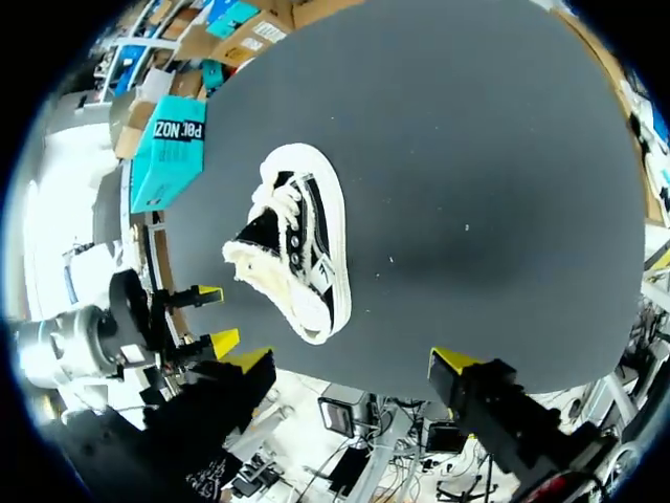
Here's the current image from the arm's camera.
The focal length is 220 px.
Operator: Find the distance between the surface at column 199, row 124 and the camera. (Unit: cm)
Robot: That's 37 centimeters.
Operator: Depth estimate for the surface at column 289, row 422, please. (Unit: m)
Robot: Its depth is about 1.78 meters.
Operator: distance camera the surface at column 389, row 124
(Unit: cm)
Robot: Looks like 22 centimeters.
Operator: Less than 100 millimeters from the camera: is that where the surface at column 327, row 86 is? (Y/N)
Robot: N
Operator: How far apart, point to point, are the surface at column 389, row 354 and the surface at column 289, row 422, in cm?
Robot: Looks like 219 centimeters.
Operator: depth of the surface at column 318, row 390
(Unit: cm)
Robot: Looks like 145 centimeters.
